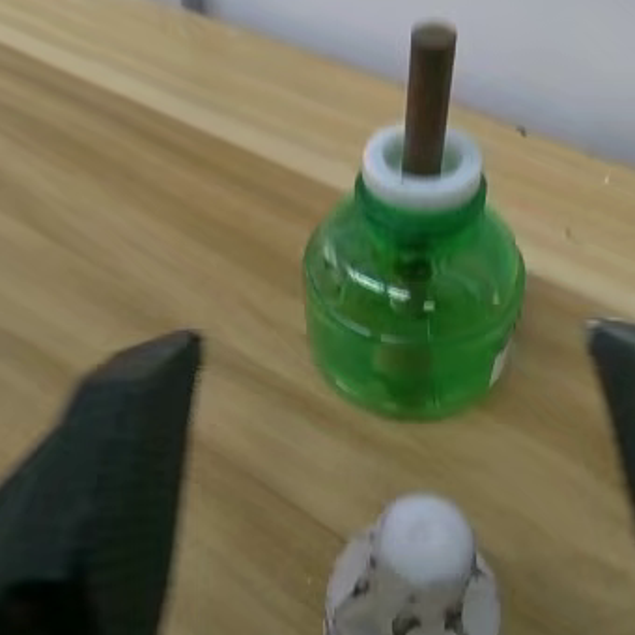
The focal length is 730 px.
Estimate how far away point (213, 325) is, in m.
0.161
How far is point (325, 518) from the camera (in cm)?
12.9
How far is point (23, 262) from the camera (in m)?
0.173
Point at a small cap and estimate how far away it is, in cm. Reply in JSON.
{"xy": [411, 600], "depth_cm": 9.8}
